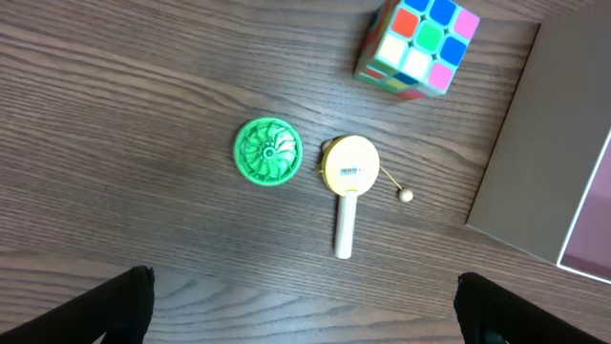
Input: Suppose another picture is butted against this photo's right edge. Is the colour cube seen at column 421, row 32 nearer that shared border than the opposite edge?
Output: Yes
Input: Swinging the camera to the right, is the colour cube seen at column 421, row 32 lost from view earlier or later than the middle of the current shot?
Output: Later
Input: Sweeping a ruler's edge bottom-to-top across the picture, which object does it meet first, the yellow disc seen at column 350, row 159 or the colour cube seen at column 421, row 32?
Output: The yellow disc
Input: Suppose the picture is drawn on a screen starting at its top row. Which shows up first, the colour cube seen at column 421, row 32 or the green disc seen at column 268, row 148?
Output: The colour cube
